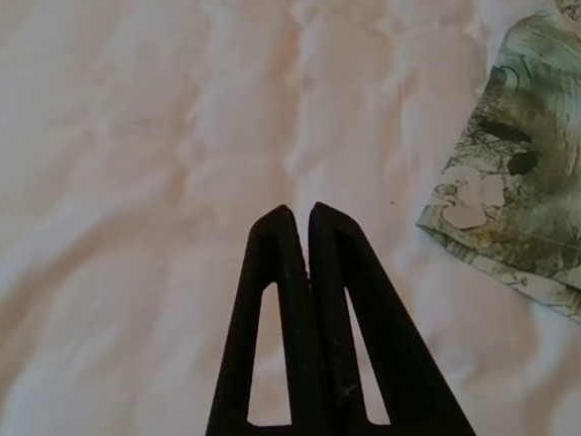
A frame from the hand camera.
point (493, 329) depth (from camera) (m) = 0.332
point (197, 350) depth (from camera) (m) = 0.310
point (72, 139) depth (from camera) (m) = 0.378
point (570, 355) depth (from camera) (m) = 0.327
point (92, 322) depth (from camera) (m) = 0.311
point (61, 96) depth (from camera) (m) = 0.398
